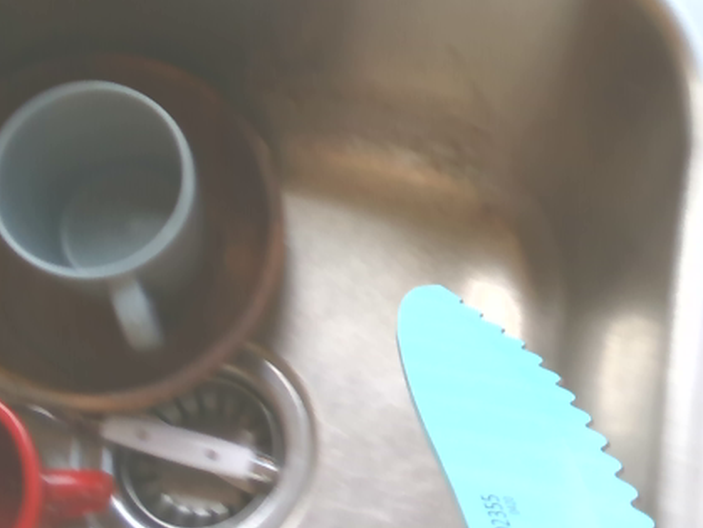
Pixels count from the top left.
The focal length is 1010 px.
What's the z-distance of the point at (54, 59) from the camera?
The depth is 0.511 metres.
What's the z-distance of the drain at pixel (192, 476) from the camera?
The depth is 0.488 metres.
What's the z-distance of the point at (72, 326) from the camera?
The depth is 0.484 metres.
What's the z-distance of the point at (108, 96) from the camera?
The depth is 0.459 metres.
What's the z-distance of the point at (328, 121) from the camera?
The depth is 0.520 metres.
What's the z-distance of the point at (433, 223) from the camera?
The depth is 0.519 metres.
